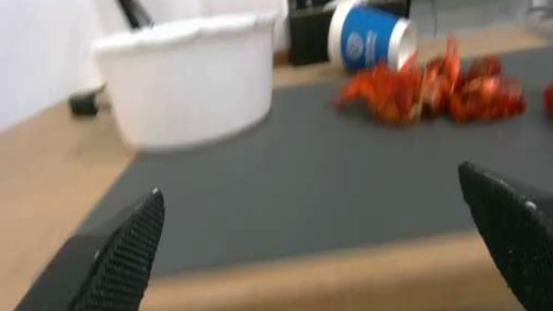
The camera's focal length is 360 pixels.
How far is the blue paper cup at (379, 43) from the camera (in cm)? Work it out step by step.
Actual size ≈ 13.3 cm
Edge pixels: (328, 32), (414, 51)
Size in the image = √((414 - 328)² + (51 - 32)²) = 88 px
Depth = focal length · actual size / size in the image = 360 · 13.3 / 88 = 54.4 cm
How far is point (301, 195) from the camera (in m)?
0.26
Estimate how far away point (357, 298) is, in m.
0.18
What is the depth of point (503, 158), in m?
0.27
